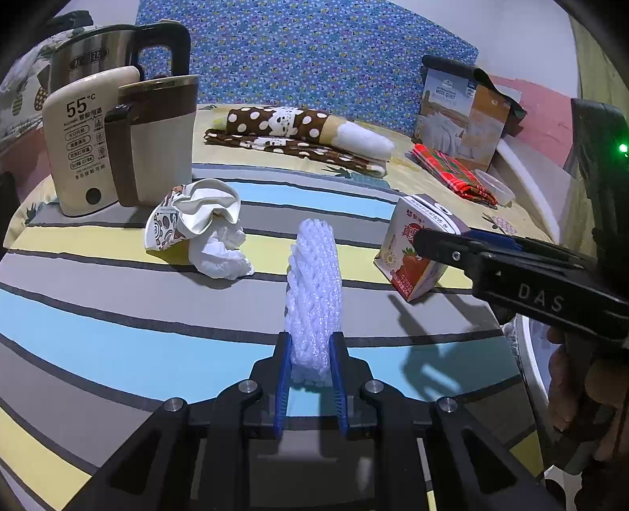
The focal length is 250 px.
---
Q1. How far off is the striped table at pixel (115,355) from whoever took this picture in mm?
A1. 103

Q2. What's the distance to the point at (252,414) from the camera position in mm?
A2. 64

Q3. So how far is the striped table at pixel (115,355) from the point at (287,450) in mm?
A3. 116

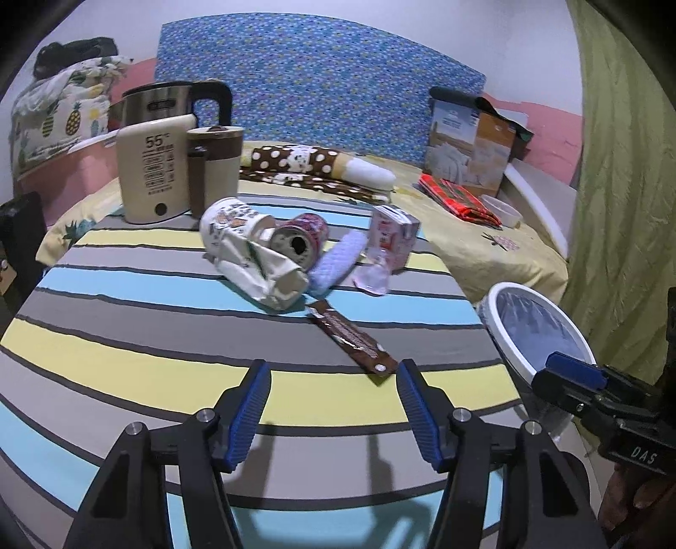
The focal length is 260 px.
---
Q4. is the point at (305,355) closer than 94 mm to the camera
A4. no

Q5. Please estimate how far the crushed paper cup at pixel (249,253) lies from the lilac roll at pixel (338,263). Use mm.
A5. 93

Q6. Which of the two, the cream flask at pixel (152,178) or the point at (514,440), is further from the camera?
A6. cream flask at pixel (152,178)

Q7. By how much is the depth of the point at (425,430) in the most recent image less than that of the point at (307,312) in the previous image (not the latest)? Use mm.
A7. 50

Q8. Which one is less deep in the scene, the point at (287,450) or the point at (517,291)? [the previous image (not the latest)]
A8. point at (517,291)

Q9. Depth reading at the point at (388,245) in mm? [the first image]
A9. 195

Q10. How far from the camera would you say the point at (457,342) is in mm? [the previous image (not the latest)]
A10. 164

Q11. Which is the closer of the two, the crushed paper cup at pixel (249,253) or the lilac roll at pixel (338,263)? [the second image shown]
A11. crushed paper cup

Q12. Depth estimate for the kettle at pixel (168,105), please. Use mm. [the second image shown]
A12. 237

